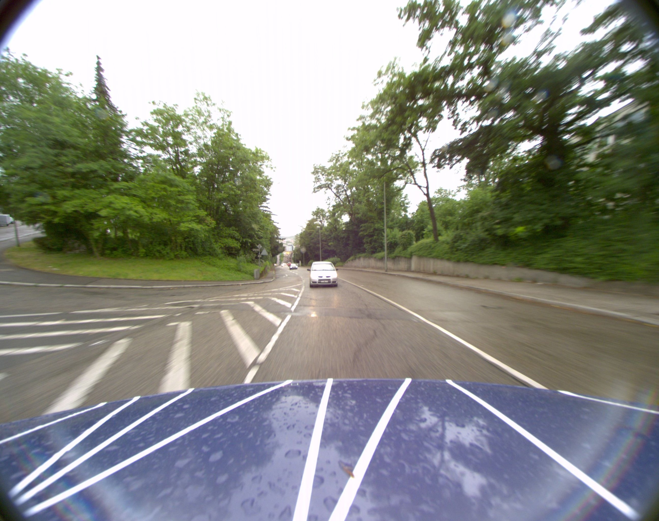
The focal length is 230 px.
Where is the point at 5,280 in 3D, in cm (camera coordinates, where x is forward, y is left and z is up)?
(1166, 1637, -90)

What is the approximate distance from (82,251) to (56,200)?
12.9ft

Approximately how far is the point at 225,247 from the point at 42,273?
1294 cm

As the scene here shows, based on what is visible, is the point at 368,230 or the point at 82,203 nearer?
the point at 82,203

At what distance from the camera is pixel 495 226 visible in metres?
11.4

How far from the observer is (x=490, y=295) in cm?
914

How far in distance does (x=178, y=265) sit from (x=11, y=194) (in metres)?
9.74

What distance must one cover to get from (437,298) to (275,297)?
6.86m

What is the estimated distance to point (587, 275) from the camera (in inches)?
328

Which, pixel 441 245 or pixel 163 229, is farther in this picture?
pixel 163 229

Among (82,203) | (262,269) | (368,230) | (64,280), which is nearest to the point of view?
(64,280)

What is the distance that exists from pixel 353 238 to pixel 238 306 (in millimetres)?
30286

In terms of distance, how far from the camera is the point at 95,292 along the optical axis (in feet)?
37.9

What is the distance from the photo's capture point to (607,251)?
7.82 meters

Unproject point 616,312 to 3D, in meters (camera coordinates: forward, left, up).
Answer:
(5.63, -6.95, -1.21)

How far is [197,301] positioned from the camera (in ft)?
32.6

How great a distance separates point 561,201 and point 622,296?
5350 mm

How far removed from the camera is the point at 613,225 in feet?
26.7

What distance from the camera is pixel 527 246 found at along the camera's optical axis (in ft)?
36.0

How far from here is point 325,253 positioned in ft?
208

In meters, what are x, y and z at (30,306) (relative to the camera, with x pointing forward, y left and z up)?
(8.28, 10.77, -1.56)

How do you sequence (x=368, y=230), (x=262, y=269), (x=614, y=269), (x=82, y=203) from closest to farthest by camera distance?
1. (x=614, y=269)
2. (x=82, y=203)
3. (x=262, y=269)
4. (x=368, y=230)

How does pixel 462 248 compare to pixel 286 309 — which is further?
pixel 462 248
